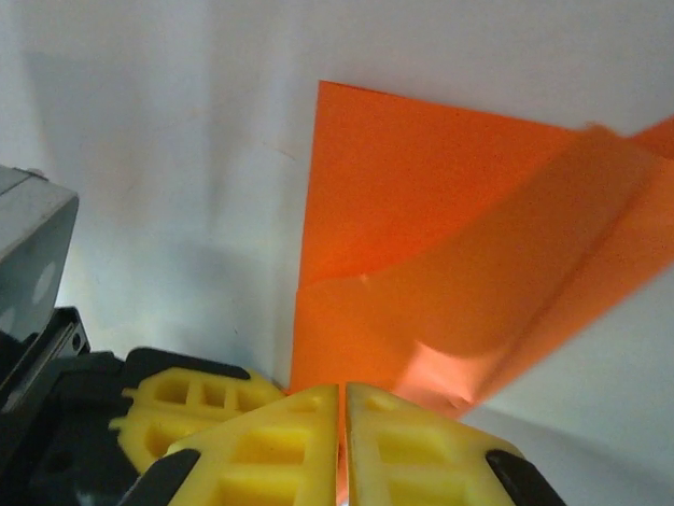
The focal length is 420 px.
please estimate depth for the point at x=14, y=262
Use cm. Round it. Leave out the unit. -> 8
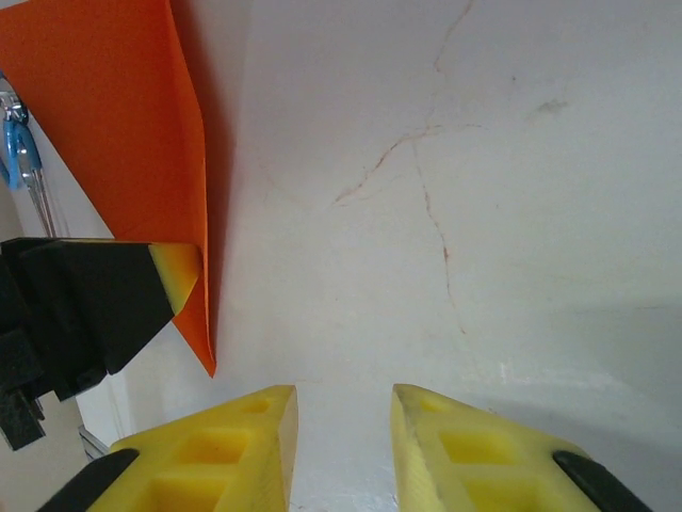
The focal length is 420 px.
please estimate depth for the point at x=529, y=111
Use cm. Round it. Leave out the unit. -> 10
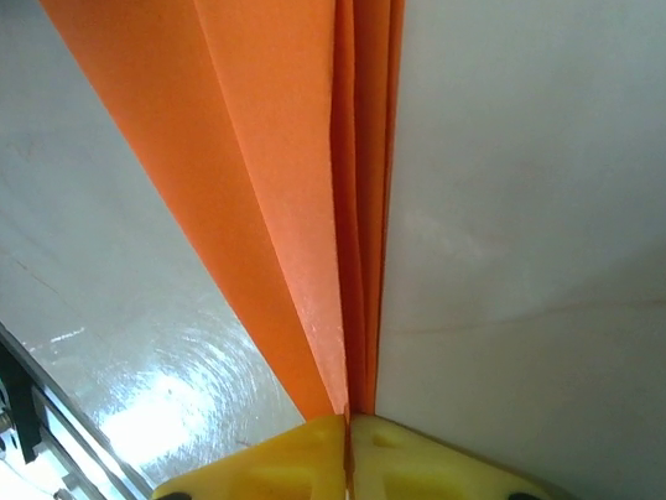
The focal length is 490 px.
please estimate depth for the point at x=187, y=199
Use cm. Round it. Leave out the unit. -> 10
